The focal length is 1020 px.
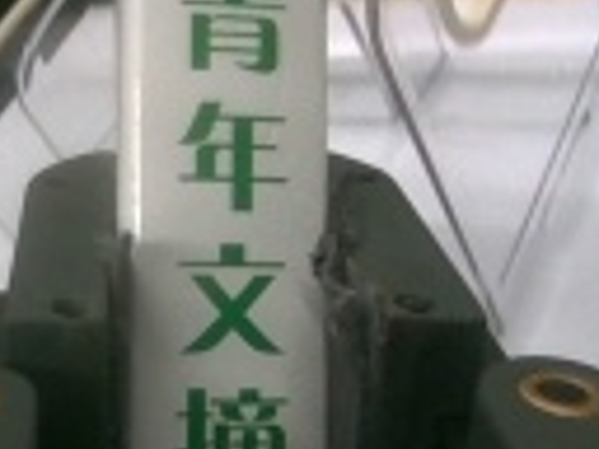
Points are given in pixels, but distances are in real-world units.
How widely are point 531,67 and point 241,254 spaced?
1.124ft

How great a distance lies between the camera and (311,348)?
0.092 m

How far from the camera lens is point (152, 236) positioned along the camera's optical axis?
0.291 ft

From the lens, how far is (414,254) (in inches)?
3.52

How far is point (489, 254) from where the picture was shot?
372 millimetres

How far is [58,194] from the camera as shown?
3.97 inches

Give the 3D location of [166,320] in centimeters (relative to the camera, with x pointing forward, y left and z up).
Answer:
(8.9, 1.2, -0.8)

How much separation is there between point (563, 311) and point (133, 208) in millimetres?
290

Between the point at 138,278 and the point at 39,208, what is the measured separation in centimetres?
1.4

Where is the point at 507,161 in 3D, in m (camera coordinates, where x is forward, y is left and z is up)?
(0.393, -0.074, 0.024)

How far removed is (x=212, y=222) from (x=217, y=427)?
0.018 metres

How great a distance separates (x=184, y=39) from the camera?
0.089 m

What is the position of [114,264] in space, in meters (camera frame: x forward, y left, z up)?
(0.084, 0.016, -0.003)

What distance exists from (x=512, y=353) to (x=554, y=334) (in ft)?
0.048

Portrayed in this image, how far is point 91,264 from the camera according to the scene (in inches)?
3.31

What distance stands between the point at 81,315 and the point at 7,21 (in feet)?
1.320

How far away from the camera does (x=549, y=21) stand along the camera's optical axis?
42.4 centimetres

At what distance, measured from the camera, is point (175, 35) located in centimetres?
8.9
